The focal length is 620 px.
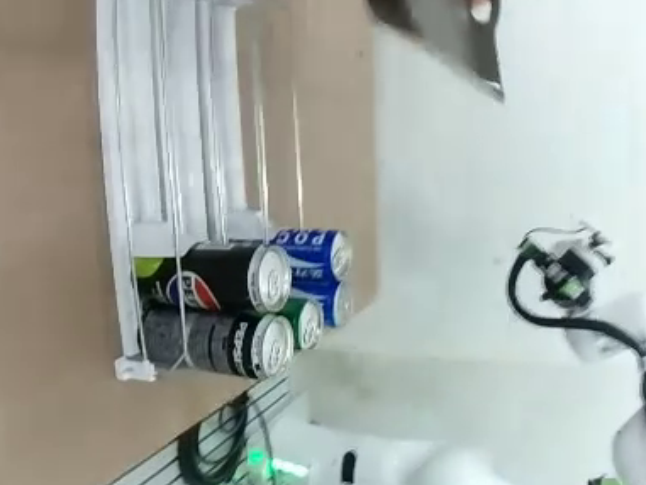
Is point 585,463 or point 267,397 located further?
point 585,463

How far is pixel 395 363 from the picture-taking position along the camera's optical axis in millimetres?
2088

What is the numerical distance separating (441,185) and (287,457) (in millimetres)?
1168

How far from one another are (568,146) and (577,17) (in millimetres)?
409

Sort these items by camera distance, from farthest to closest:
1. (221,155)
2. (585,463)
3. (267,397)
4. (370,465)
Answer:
(585,463), (267,397), (370,465), (221,155)

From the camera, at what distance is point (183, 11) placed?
0.594 meters

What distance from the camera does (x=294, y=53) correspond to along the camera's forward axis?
2.695 feet

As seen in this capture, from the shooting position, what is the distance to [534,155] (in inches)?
71.29

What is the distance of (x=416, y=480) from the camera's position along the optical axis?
930mm

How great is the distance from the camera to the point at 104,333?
20.36 inches

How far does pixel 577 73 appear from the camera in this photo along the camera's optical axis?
5.656 feet

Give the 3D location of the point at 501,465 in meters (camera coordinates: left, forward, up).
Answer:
(-0.613, 1.942, -0.755)

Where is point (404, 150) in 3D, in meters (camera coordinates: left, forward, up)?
(-0.266, 1.994, 0.306)

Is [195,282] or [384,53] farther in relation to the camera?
[384,53]

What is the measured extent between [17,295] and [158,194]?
0.601 ft

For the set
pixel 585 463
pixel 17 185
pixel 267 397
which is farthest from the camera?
pixel 585 463

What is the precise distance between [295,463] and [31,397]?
66.8cm

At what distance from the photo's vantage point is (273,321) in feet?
1.640

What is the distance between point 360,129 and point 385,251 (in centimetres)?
105.7

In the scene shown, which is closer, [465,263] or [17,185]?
[17,185]

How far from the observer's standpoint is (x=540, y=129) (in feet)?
5.897

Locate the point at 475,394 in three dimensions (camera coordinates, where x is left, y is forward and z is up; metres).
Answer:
(-0.512, 1.964, -0.502)

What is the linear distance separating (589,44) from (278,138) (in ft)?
4.398
